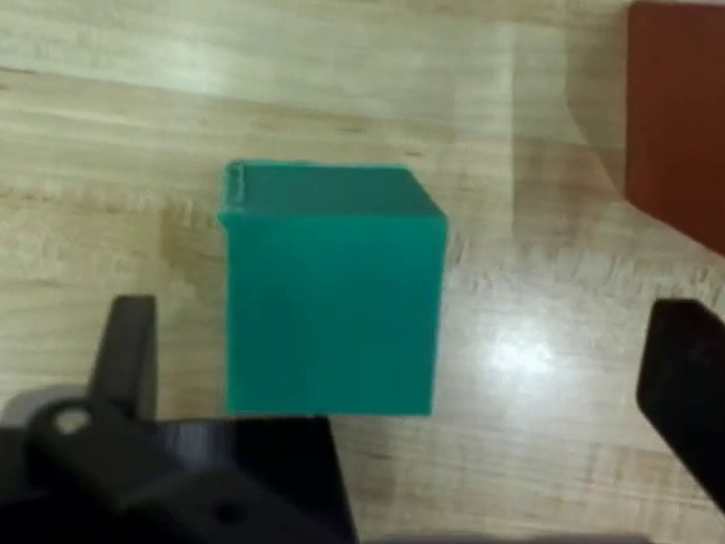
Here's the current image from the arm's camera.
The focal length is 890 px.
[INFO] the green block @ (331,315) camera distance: 183 mm
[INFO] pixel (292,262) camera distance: 179 mm
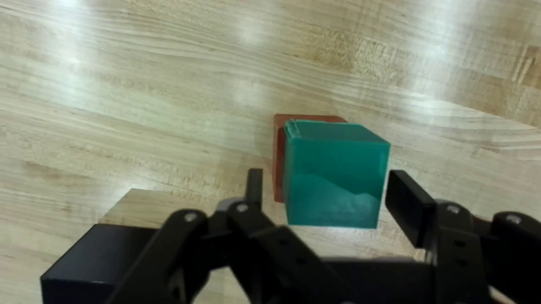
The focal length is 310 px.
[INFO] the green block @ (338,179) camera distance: 152 mm
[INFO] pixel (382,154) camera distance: 149 mm
